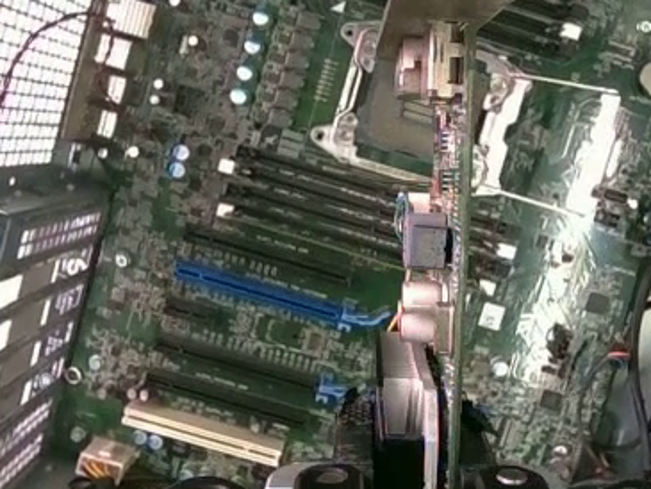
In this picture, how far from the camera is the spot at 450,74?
0.144 m.

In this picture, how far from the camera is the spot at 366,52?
0.356 m.

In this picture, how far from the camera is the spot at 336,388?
0.378 m.

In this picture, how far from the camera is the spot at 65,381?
0.393 m.

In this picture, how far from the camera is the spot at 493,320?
0.371 m.

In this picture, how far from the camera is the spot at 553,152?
0.357 m.

